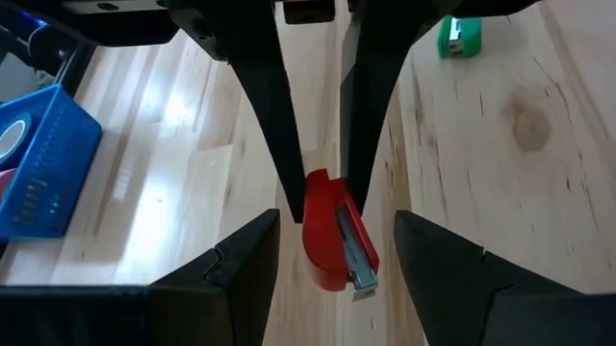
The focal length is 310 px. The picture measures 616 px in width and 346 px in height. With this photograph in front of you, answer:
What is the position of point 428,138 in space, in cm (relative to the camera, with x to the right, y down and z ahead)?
(7.2, -2.3, 18.7)

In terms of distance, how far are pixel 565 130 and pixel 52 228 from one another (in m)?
0.39

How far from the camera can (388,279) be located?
0.16m

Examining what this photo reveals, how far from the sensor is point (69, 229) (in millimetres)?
293

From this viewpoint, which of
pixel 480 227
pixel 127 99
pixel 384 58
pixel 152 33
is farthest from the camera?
pixel 127 99

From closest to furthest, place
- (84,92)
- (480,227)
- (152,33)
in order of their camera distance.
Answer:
(152,33) < (480,227) < (84,92)

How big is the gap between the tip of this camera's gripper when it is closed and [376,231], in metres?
0.07

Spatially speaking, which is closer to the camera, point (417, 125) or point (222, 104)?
point (417, 125)

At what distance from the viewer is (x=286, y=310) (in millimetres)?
178

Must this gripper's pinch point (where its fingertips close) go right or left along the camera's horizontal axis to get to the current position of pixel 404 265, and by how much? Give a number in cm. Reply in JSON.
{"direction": "right", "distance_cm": 1.9}

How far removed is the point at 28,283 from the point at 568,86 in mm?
442

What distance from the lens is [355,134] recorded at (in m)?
0.10

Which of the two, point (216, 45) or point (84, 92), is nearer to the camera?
point (216, 45)

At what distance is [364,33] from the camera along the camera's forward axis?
3.61 inches

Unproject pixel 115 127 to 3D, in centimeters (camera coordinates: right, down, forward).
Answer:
(-21.0, -5.3, 33.6)

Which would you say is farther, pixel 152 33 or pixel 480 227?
pixel 480 227

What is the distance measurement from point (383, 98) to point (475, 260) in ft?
0.18

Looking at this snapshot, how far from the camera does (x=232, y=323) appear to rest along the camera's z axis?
0.06 meters

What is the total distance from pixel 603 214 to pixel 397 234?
10.9 centimetres

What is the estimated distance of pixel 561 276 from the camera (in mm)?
136

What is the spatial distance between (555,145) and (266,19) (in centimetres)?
15.8

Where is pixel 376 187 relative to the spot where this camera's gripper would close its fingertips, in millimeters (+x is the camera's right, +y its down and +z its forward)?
(30, -12, 78)

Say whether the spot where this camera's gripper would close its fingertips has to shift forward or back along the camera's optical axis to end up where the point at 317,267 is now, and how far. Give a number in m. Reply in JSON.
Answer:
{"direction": "back", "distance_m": 0.018}

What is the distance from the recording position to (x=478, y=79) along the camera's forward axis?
190 millimetres

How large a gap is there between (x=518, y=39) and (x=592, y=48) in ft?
0.12

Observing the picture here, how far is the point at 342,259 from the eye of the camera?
0.09 metres

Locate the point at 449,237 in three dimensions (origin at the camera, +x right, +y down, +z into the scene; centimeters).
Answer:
(3.7, 1.6, 8.2)
